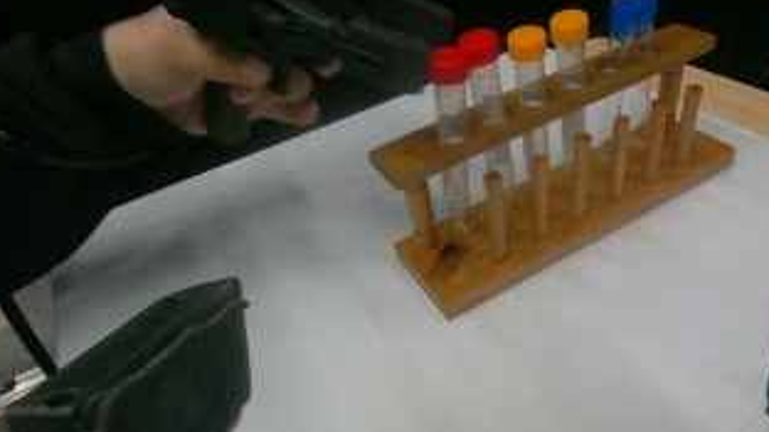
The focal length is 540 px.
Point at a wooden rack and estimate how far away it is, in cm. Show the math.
Location: (582, 201)
Edges: (410, 234), (699, 102)
Apparent size = √((699 − 410)² + (234 − 102)²) = 318 px
Actual size ≈ 19.8 cm
Distance = focal length × actual size ÷ apparent size = 540 × 19.8 ÷ 318 = 33.6 cm
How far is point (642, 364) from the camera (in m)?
0.27
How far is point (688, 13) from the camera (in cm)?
144.5
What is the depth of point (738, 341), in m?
0.28
